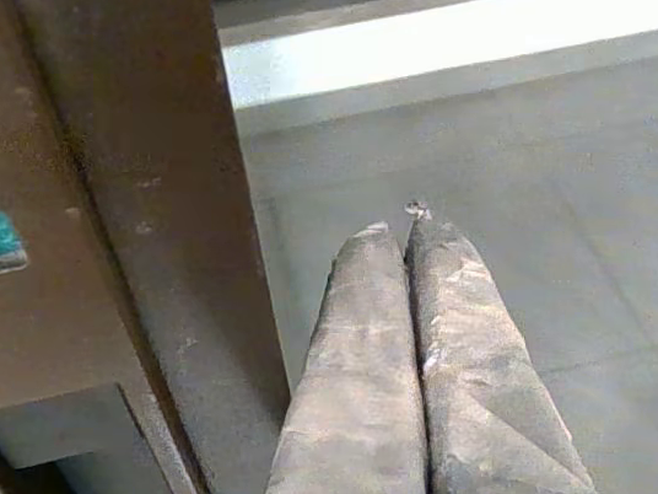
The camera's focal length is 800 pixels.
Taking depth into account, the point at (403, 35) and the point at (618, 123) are 0.5m apart.
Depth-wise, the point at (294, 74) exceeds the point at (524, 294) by 0.3m.
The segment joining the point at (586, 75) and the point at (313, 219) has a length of 0.8m.
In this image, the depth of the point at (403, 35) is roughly 1.9m.
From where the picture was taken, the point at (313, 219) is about 1.7m away.
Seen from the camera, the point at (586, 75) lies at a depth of 2.0m.
